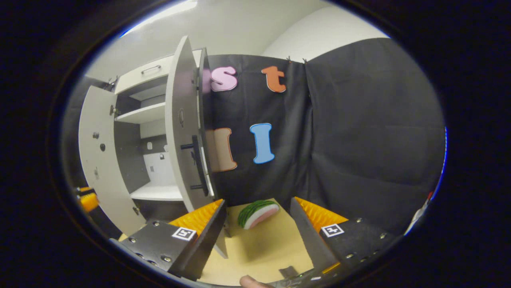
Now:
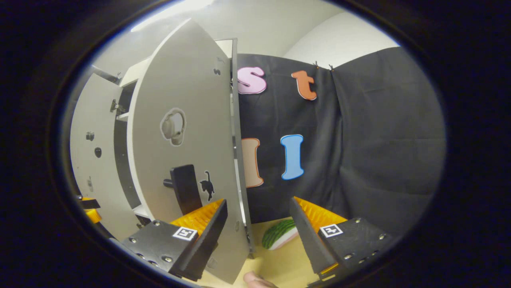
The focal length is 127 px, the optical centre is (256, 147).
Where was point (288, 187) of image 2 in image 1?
[261, 170]
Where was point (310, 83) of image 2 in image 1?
[280, 77]
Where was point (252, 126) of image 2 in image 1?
[224, 117]
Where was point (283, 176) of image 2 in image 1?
[255, 160]
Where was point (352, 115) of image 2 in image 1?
[321, 104]
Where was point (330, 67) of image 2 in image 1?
[304, 60]
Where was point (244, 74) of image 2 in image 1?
[218, 74]
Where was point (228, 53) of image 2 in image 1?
[198, 63]
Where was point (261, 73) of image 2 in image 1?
[233, 71]
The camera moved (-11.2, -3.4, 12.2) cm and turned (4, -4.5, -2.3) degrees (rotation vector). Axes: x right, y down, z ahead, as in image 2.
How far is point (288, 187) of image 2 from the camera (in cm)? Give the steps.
Match in image 1: (261, 170)
Lens distortion: too large to triangulate
Estimated depth ≈ 77.1 cm
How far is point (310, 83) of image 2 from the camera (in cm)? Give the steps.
Match in image 1: (280, 77)
Lens distortion: too large to triangulate
Estimated depth ≈ 78.2 cm
